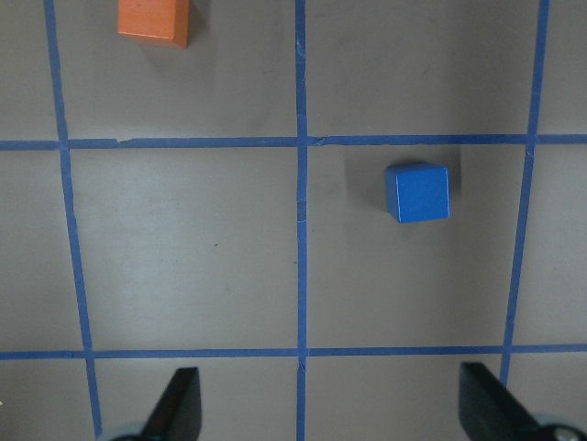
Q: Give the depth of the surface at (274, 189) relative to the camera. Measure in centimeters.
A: The camera is 45.1 cm from the surface at (274, 189).
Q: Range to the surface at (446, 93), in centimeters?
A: I'd say 42.9 cm.
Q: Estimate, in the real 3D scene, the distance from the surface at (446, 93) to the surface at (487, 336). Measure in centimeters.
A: I get 27.9 cm.
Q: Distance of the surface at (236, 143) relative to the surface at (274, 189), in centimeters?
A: They're about 6.2 cm apart.
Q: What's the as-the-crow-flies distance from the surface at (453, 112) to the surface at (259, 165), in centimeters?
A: ~20.6 cm
